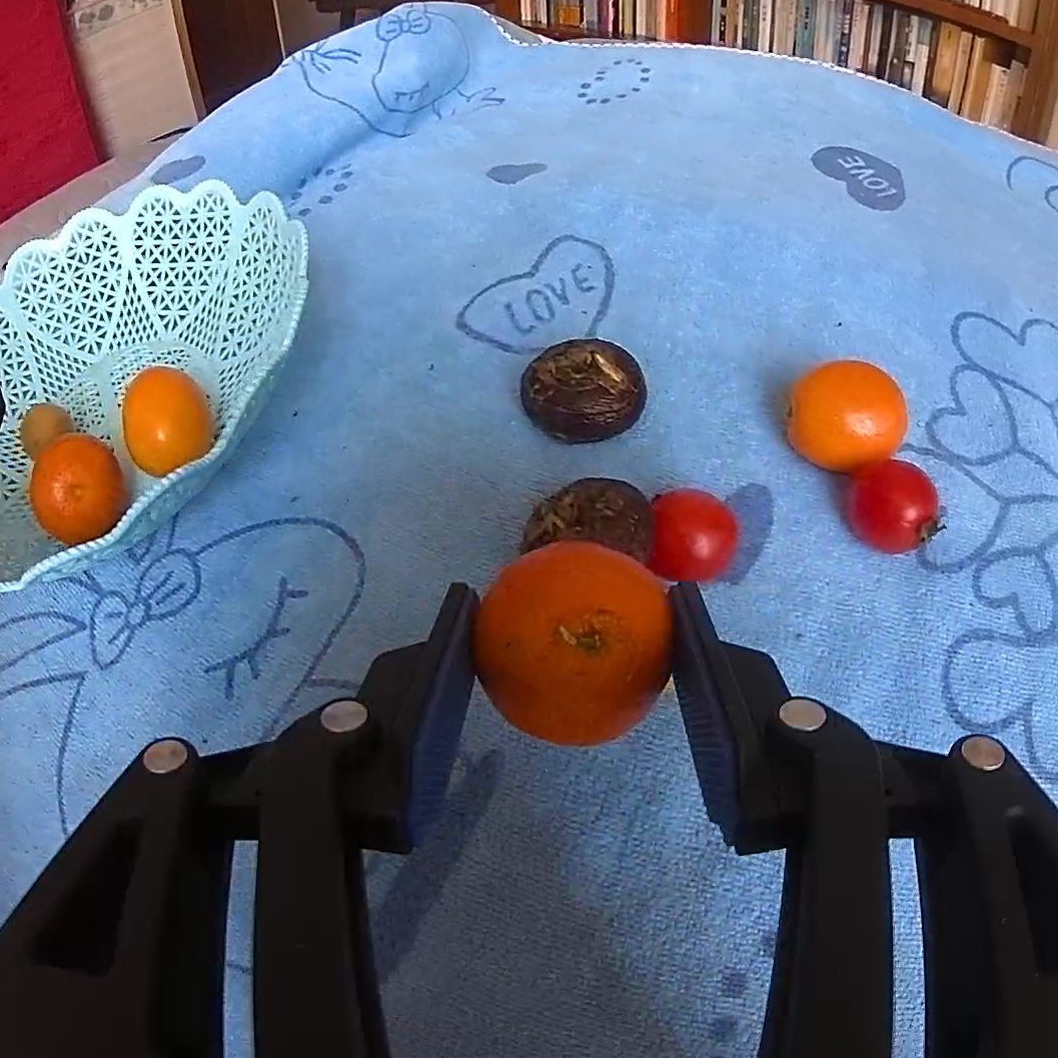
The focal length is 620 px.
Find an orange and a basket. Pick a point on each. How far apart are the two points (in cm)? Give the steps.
Orange: pixel (576, 623), depth ≈ 10.2 cm
Basket: pixel (191, 279), depth ≈ 25.1 cm
Offset across the image ≈ 21.5 cm
Depth offset = 25.1 − 10.2 = 14.9 cm
Straight-line distance = √(offset across the image² + depth offset²) = √(21.5² + 14.9²) = 26.2 cm
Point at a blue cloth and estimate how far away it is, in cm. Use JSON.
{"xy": [592, 908], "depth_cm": 11.3}
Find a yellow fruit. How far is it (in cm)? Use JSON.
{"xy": [41, 424], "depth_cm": 18.6}
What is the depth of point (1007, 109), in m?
0.780
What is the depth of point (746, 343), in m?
0.236
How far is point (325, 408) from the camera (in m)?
0.220
